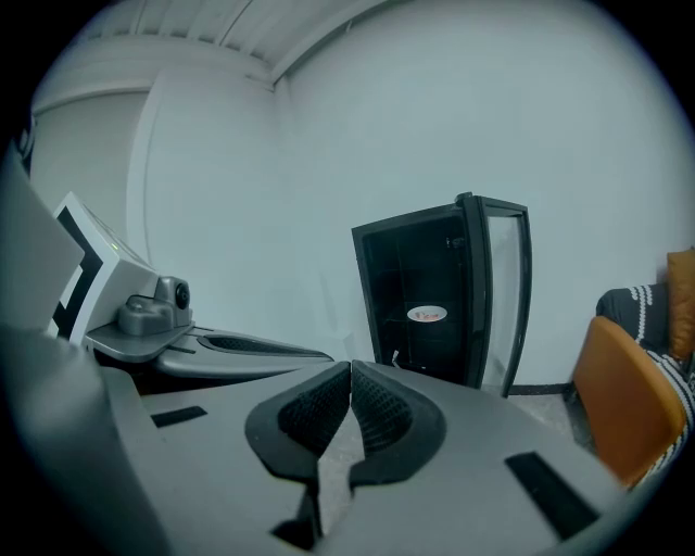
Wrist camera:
the surface at [362, 247] distance from lens:
57 cm.
the surface at [465, 262] depth estimate:
43 cm.
the surface at [267, 336] to the surface at [480, 355] depth separation:
60 cm.
